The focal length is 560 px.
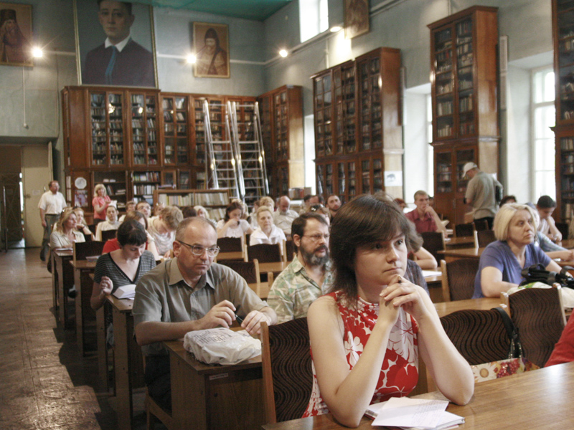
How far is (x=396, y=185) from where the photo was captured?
12.0 m

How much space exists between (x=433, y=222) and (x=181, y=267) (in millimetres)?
5487

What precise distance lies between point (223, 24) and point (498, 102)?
1018cm

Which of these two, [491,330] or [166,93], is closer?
[491,330]

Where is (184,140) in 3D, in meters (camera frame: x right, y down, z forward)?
(-3.09, -2.23, 16.66)

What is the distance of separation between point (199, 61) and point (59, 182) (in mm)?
5467

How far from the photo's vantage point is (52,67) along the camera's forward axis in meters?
15.6

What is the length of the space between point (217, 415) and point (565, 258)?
3.45 metres

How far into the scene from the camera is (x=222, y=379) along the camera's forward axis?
6.96ft

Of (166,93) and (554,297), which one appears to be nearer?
(554,297)

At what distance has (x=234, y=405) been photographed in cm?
220

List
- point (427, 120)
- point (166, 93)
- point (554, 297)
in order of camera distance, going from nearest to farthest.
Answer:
point (554, 297)
point (427, 120)
point (166, 93)

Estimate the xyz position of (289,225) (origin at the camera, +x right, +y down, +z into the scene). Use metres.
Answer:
(0.04, 0.17, 9.25)

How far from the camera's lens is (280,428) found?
134cm

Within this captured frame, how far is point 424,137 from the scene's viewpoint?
1224 centimetres

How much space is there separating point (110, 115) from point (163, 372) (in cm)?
1398

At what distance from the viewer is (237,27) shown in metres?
17.4

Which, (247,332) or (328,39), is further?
(328,39)

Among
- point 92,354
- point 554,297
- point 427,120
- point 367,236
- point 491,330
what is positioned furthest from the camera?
point 427,120

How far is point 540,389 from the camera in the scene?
158 cm

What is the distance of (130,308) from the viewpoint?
309 centimetres

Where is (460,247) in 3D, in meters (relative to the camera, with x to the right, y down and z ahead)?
(2.19, 0.41, 7.03)

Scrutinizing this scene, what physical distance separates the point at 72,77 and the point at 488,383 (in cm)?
1632
